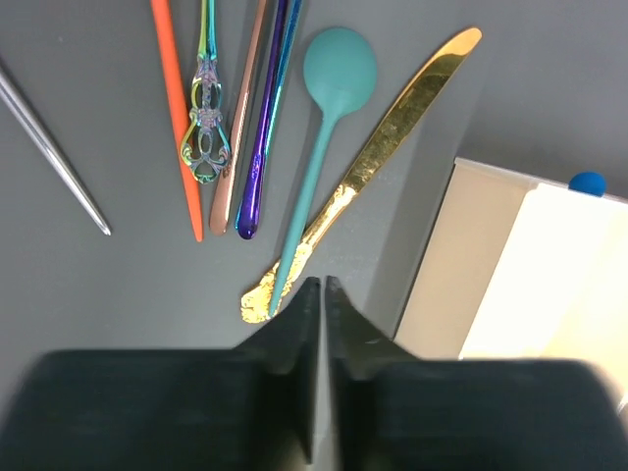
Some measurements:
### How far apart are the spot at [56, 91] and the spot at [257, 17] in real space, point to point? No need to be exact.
Estimated: 11 cm.

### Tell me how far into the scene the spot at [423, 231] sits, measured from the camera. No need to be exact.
About 26 cm from the camera.

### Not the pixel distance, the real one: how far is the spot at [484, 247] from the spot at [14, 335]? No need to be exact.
Just about 28 cm.

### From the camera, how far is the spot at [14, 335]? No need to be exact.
Depth: 23 cm.

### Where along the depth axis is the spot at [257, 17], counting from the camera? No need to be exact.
Depth: 19 cm.

